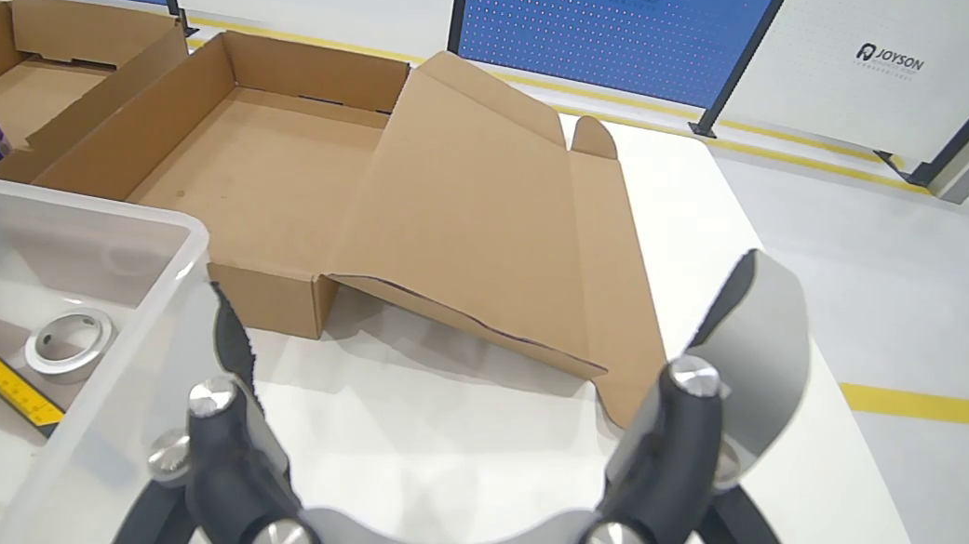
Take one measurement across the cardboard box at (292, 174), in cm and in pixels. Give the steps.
Physical span ≈ 47.9 cm
Edges: (101, 124), (643, 267)
Span in the image = √((643 − 101)² + (267 − 124)²) = 561 px
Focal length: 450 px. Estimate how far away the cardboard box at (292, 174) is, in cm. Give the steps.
Depth = focal length × physical span ÷ span in the image = 450 × 47.9 ÷ 561 = 38.4 cm
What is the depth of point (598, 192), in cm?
48.1
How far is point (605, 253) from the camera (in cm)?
41.7
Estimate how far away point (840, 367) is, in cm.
137.2
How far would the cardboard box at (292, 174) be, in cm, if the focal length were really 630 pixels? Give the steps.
Depth = focal length × physical span ÷ span in the image = 630 × 47.9 ÷ 561 = 53.8 cm
